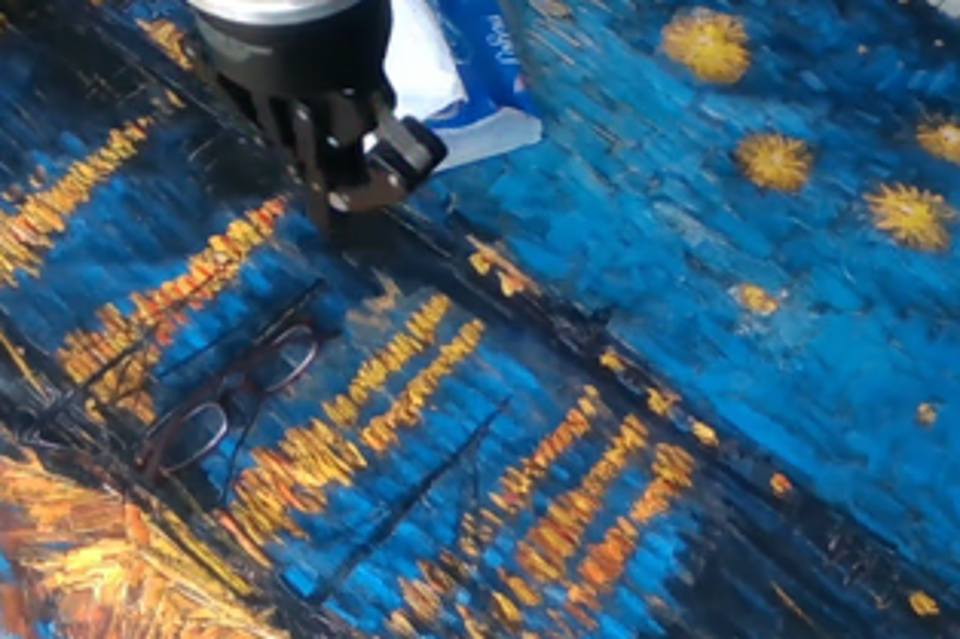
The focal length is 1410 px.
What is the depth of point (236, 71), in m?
0.521
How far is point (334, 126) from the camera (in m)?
0.563
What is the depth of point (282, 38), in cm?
50.1
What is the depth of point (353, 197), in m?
0.595
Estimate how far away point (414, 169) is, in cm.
55.7
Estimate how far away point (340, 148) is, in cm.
59.0
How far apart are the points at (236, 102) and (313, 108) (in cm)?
6.5
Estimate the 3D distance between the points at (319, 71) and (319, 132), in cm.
5.1
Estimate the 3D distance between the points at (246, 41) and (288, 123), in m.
0.092
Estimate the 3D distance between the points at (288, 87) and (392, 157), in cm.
5.8
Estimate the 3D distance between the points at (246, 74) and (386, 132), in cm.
6.0
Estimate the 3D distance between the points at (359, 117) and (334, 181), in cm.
6.4
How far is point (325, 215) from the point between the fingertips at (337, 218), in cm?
2.1
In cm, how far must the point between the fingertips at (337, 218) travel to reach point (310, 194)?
3.0
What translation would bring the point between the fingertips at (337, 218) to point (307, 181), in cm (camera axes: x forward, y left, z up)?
-3.4, 0.7, 1.4
